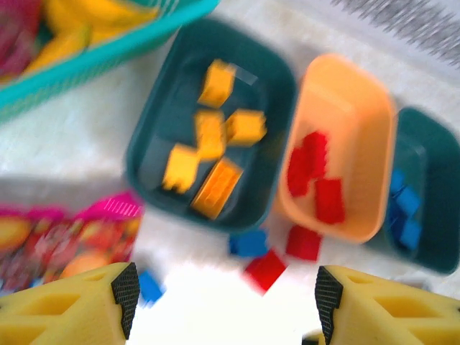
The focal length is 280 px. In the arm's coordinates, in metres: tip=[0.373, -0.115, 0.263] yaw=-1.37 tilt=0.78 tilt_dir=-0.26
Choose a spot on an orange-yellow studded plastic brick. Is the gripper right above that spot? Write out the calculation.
Orange-yellow studded plastic brick: pixel (213, 195)
Where the gripper would land: (136, 250)
Gap right in the image ≈ 0.078 m
Gap up in the image ≈ 0.065 m
Image right, in the arm's axes = (cos(yaw), sin(yaw)) = (cos(-1.37), sin(-1.37)) = (0.199, -0.980)
Image up, in the arm's axes = (-sin(yaw), cos(yaw)) = (0.980, 0.199)
Move = gap right × image right + gap up × image up = 0.078 × (0.199, -0.980) + 0.065 × (0.980, 0.199) = (0.079, -0.064) m
Target = tip + move = (0.373, -0.115) + (0.079, -0.064) = (0.452, -0.179) m
Length of the move = √(0.079² + (-0.064)²) = 0.102 m
Lined up (within 0.02 m)? 0.102 ≥ 0.02, so no
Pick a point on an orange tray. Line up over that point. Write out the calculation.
Orange tray: pixel (343, 104)
Where the gripper would land: (136, 250)
Gap right in the image ≈ 0.308 m
Gap up in the image ≈ 0.234 m
Image right, in the arm's axes = (cos(yaw), sin(yaw)) = (cos(-1.37), sin(-1.37)) = (0.199, -0.980)
Image up, in the arm's axes = (-sin(yaw), cos(yaw)) = (0.980, 0.199)
Move = gap right × image right + gap up × image up = 0.308 × (0.199, -0.980) + 0.234 × (0.980, 0.199) = (0.291, -0.255) m
Target = tip + move = (0.373, -0.115) + (0.291, -0.255) = (0.664, -0.370) m
Length of the move = √(0.291² + (-0.255)²) = 0.387 m
Already lined up (within 0.02 m)? 0.387 ≥ 0.02, so no
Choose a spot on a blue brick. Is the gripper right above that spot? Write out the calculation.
Blue brick: pixel (248, 244)
Where the gripper would land: (136, 250)
Gap right in the image ≈ 0.122 m
Gap up in the image ≈ 0.009 m
Image right, in the arm's axes = (cos(yaw), sin(yaw)) = (cos(-1.37), sin(-1.37)) = (0.199, -0.980)
Image up, in the arm's axes = (-sin(yaw), cos(yaw)) = (0.980, 0.199)
Move = gap right × image right + gap up × image up = 0.122 × (0.199, -0.980) + 0.009 × (0.980, 0.199) = (0.033, -0.118) m
Target = tip + move = (0.373, -0.115) + (0.033, -0.118) = (0.406, -0.233) m
Length of the move = √(0.033² + (-0.118)²) = 0.123 m
Lined up (within 0.02 m)? 0.123 ≥ 0.02, so no
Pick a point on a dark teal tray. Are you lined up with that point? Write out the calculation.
Dark teal tray: pixel (266, 86)
Where the gripper would land: (136, 250)
Gap right in the image ≈ 0.155 m
Gap up in the image ≈ 0.226 m
Image right, in the arm's axes = (cos(yaw), sin(yaw)) = (cos(-1.37), sin(-1.37)) = (0.199, -0.980)
Image up, in the arm's axes = (-sin(yaw), cos(yaw)) = (0.980, 0.199)
Move = gap right × image right + gap up × image up = 0.155 × (0.199, -0.980) + 0.226 × (0.980, 0.199) = (0.252, -0.107) m
Target = tip + move = (0.373, -0.115) + (0.252, -0.107) = (0.625, -0.222) m
Length of the move = √(0.252² + (-0.107)²) = 0.274 m
Lined up (within 0.02 m)? 0.274 ≥ 0.02, so no
